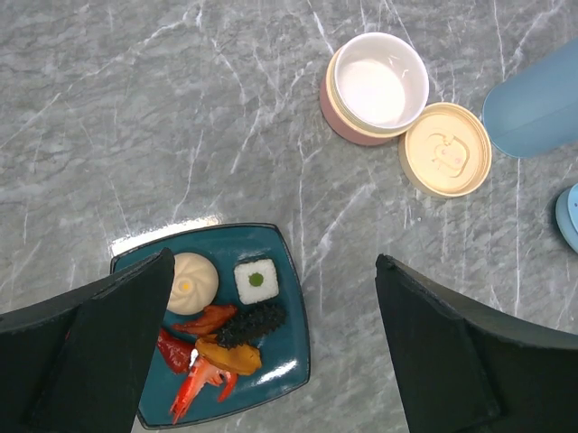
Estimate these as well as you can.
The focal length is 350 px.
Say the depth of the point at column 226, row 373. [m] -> Depth: 0.350 m.
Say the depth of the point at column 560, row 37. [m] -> Depth: 0.499 m.
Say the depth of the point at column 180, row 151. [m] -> Depth: 0.386 m.
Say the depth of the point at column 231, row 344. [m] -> Depth: 0.341 m.
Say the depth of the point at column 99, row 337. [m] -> Depth: 0.092 m.
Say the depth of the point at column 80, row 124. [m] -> Depth: 0.370 m.
